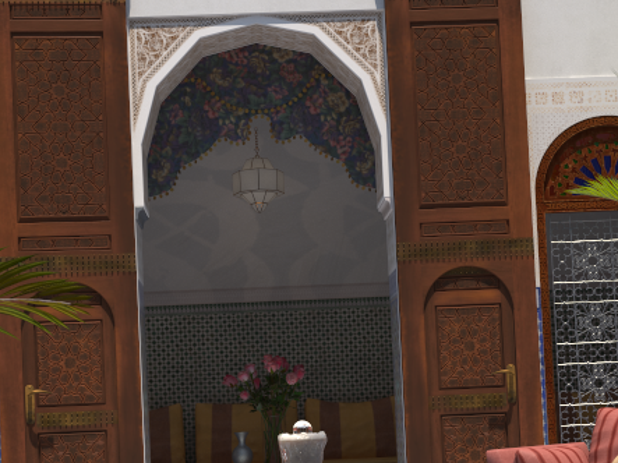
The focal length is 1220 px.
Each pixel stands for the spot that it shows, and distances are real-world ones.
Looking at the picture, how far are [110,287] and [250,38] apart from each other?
50.6 inches

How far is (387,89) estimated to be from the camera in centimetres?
528

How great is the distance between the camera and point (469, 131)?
5211 millimetres

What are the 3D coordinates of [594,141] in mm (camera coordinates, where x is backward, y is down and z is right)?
(-5314, -376, 1220)

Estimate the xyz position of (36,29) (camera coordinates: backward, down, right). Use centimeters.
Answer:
(-515, -82, -112)

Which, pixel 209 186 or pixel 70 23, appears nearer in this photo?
pixel 70 23

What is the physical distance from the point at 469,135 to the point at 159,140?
53.6 inches

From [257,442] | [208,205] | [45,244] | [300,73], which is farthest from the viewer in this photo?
[208,205]

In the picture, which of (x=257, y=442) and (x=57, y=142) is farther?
(x=257, y=442)

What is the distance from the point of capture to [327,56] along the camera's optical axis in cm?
540

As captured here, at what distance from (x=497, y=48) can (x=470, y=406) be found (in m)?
1.51

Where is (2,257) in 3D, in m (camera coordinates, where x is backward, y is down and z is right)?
(-4.98, 0.11, -1.25)

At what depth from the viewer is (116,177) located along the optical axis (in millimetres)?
5098

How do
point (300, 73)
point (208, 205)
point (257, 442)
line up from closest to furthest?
point (300, 73)
point (257, 442)
point (208, 205)

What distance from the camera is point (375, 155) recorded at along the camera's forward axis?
5459mm

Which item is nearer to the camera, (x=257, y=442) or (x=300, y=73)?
(x=300, y=73)

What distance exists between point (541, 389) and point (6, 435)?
7.30 ft

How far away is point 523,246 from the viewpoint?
202 inches

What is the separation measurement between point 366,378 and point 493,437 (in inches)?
94.5

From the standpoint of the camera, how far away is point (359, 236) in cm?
752

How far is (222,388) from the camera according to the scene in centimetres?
733

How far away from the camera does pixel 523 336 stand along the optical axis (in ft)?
16.7

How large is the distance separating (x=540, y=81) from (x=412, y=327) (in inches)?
47.0
